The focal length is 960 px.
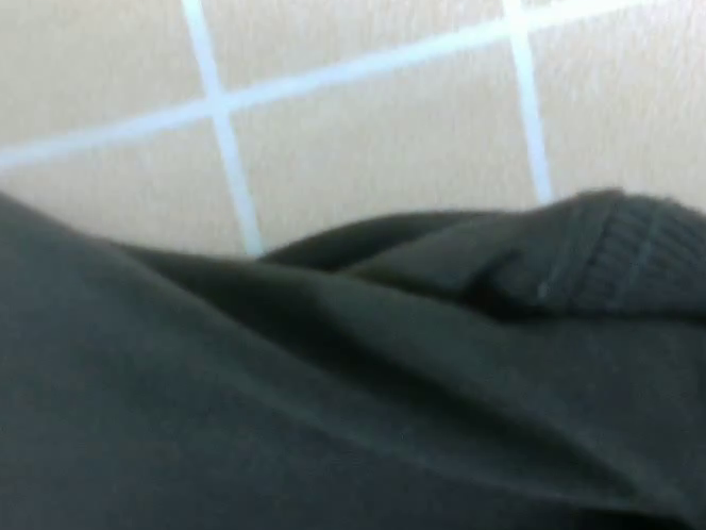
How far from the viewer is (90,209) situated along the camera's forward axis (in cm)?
13.8

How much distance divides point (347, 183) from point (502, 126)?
2.5 cm

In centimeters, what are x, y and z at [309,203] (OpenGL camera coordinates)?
(-0.6, 0.9, -14.4)

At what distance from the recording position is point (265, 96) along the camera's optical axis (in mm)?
139

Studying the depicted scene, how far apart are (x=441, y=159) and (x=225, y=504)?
6.0 centimetres

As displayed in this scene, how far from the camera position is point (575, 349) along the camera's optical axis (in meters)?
0.117

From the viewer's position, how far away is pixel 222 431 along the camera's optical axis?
4.99 inches

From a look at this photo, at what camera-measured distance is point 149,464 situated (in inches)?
5.01

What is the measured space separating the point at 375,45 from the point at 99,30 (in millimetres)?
39

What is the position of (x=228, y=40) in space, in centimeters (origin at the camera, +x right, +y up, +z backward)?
(-1.8, 3.1, -13.6)

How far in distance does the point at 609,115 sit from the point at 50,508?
100 mm

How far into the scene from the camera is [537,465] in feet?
0.383

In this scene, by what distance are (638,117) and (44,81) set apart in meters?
0.089

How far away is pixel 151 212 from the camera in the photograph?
139mm

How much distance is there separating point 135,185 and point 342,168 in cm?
3.1

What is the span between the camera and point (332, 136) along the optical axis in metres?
0.143

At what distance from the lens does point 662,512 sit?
10.7cm

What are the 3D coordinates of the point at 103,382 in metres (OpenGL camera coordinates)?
(-0.033, -0.016, -0.125)
